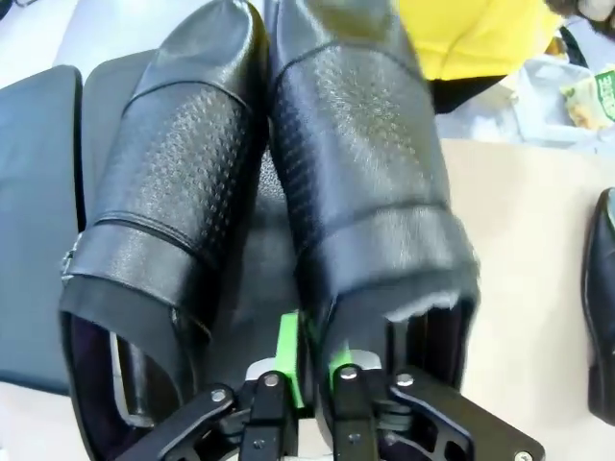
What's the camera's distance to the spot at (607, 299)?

0.265 metres.

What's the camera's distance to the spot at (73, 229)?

0.199 metres.

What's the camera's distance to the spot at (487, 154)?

0.312 metres.

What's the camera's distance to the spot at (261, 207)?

0.203 metres.

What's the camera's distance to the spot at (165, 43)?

0.163 metres.

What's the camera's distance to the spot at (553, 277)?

0.300 metres.

